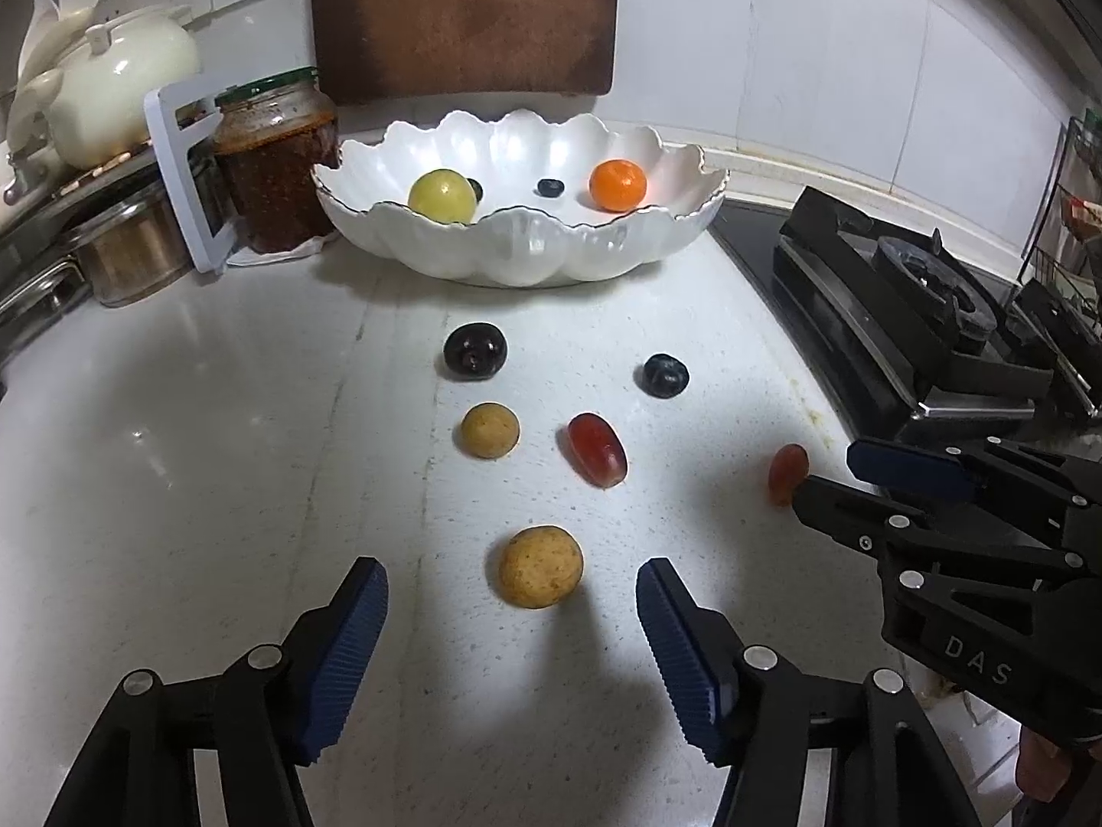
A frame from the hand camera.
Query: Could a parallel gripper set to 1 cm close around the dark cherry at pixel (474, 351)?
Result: no
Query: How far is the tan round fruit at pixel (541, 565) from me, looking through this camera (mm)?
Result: 138 mm
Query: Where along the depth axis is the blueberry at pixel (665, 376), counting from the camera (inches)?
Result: 8.1 in
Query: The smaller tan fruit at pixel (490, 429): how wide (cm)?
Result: 2.3 cm
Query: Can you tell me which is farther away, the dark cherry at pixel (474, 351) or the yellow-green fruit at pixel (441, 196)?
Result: the yellow-green fruit
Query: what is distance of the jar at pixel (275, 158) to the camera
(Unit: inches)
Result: 10.1 in
